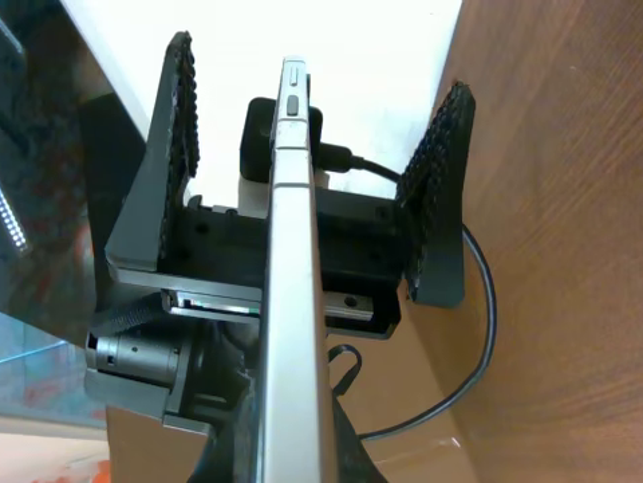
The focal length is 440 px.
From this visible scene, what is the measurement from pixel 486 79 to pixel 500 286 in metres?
0.260

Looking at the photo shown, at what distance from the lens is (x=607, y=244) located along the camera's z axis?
0.372 m

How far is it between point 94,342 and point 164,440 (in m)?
0.770

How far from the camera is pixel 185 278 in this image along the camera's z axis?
0.531 feet

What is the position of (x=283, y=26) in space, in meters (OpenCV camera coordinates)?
(-0.038, -0.214, 0.429)

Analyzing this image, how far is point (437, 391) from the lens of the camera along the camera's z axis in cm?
94.5

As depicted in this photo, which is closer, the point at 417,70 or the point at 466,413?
the point at 417,70

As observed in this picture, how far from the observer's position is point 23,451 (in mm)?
1041

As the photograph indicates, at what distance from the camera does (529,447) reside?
622 millimetres

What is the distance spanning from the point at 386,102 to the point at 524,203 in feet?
0.716

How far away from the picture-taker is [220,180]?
613 mm

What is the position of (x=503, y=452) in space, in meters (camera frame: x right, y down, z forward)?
(0.294, 0.342, 0.719)

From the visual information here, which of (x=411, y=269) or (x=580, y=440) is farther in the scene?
(x=580, y=440)

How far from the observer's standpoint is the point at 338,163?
0.243 metres

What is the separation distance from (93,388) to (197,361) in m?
0.061

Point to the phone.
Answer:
(295, 255)

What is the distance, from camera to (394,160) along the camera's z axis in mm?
701
